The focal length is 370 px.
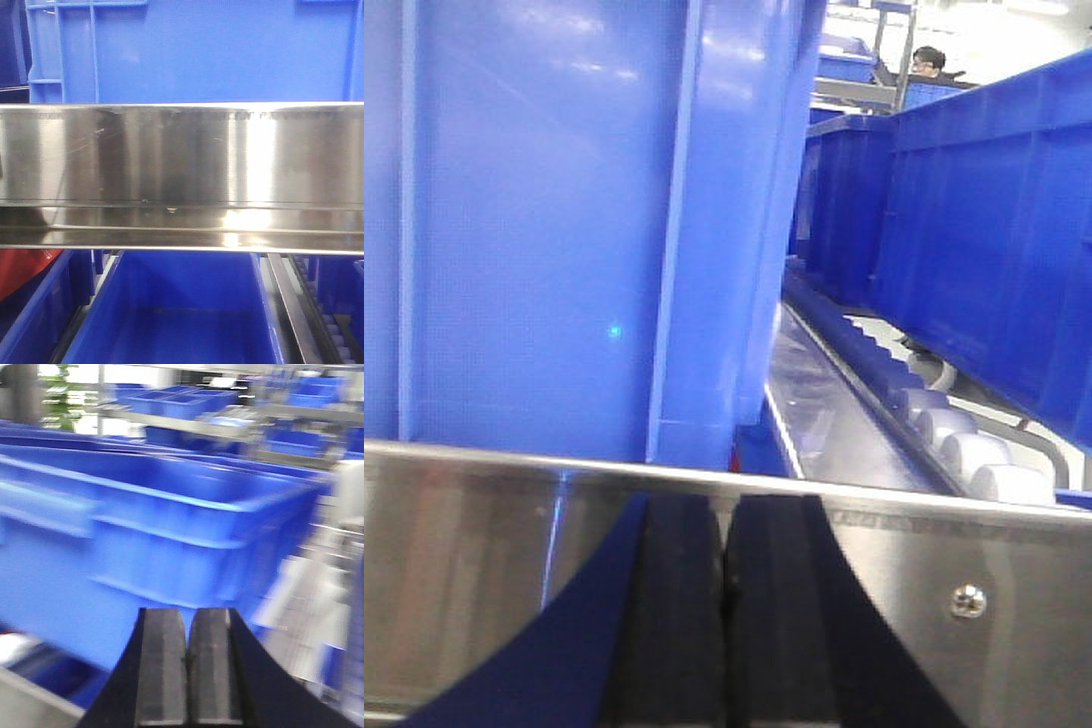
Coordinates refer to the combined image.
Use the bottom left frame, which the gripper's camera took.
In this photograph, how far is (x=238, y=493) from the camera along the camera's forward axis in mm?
648

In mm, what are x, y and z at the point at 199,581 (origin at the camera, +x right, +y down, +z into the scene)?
(13, 26, 270)

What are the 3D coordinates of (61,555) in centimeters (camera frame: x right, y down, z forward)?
(-10.0, 0.8, 31.3)

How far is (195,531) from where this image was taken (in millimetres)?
261

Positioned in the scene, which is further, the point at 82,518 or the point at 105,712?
the point at 82,518

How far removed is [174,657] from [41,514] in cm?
23.5

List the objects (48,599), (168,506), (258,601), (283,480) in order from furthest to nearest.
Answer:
(283,480)
(258,601)
(48,599)
(168,506)

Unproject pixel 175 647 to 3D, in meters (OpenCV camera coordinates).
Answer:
(-0.002, 0.025, 0.093)

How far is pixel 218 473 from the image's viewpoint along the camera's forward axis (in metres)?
0.654

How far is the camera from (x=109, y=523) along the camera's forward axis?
0.936 ft

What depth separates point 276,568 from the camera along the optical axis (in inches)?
19.40

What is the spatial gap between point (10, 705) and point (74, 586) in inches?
3.79

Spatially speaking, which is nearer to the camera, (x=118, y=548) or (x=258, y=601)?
(x=118, y=548)

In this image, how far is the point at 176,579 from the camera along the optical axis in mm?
275

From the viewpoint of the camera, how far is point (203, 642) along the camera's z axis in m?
0.095

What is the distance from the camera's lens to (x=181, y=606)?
10.98 inches

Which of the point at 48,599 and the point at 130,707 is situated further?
the point at 48,599

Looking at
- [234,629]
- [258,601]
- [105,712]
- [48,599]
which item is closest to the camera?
[105,712]

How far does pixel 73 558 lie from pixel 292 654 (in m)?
0.255

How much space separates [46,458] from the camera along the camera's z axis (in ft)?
1.592

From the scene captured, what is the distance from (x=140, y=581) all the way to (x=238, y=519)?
88 mm

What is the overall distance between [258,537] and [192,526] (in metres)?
0.095

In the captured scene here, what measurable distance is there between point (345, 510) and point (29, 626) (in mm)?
1285
